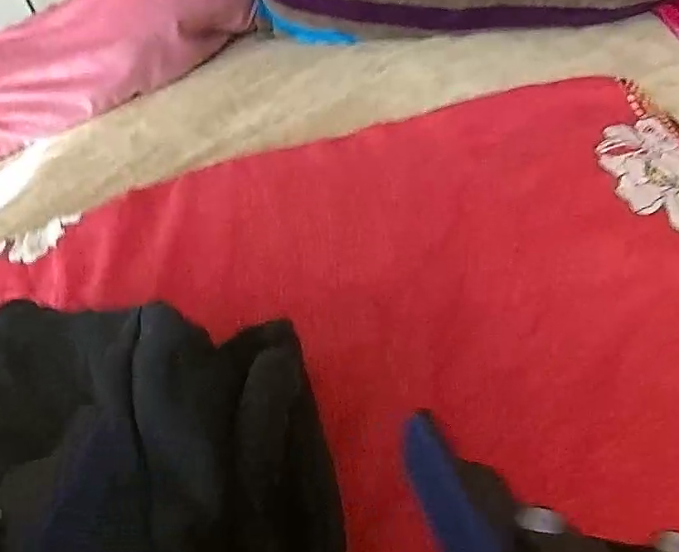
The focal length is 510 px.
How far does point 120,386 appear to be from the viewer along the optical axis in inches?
6.97

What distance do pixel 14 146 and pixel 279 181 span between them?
0.470 metres

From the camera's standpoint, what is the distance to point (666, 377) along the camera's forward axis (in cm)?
20.0

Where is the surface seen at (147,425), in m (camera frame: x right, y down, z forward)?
(-0.067, 0.053, 0.165)

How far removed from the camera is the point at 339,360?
248 millimetres

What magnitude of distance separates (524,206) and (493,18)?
1.017 feet

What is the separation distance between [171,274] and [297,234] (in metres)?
0.084

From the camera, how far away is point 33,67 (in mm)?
552

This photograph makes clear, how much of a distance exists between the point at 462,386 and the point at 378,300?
0.224ft

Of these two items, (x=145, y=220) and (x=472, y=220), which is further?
(x=145, y=220)

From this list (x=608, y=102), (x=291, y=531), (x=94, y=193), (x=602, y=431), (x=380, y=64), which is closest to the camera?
(x=291, y=531)

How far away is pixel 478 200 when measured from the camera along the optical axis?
0.996ft

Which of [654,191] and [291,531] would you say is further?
[654,191]

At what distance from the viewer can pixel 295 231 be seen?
0.320 m

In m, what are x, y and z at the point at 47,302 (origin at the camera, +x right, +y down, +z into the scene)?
(-0.207, 0.018, 0.321)

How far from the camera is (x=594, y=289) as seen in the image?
0.793 ft

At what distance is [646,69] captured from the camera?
40.7cm

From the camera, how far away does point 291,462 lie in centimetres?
17.4

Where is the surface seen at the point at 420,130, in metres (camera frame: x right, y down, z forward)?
(0.064, -0.110, 0.374)

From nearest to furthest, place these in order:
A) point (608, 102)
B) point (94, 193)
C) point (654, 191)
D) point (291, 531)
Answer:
point (291, 531) < point (654, 191) < point (608, 102) < point (94, 193)

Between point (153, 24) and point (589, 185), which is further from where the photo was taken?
point (153, 24)

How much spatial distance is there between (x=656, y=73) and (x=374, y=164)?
316 millimetres

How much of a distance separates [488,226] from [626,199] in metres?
0.094
